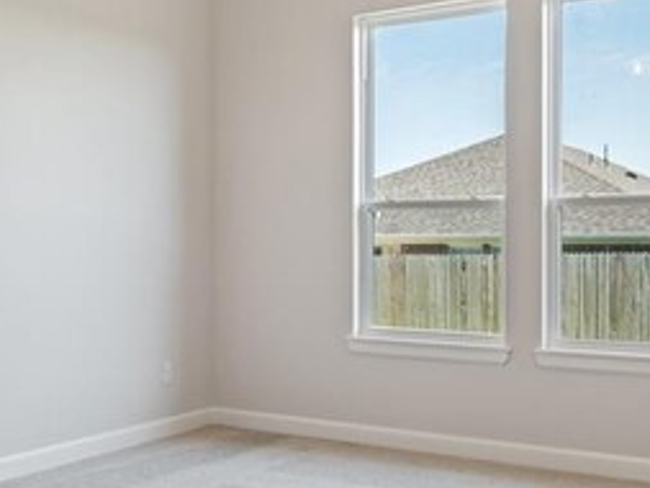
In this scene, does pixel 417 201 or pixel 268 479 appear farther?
pixel 417 201

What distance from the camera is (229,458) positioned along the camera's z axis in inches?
180

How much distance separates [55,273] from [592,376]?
2580 mm

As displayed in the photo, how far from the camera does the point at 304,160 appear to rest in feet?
17.0

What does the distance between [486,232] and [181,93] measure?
1.88 meters

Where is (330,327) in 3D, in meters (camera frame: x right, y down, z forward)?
(0.02, 0.46, 5.10)

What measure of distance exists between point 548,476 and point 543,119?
5.48 ft

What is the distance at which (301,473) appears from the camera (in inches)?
169

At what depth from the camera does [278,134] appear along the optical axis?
5.26m

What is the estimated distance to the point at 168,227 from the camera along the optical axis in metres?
5.15

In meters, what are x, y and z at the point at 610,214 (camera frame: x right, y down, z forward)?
(1.33, -0.14, 4.42)

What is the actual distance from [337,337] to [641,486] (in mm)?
1707

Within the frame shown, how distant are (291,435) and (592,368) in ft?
5.55

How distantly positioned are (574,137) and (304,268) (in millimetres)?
1601

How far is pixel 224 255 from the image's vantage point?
5442 millimetres

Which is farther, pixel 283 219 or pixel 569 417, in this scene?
pixel 283 219

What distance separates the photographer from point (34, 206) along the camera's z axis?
4.33 m

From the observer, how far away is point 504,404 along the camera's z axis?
15.1 feet

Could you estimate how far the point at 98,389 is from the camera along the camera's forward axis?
4.68 metres

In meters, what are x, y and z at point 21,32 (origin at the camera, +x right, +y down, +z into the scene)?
(-1.41, -0.98, 4.26)

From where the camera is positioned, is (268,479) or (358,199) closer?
(268,479)
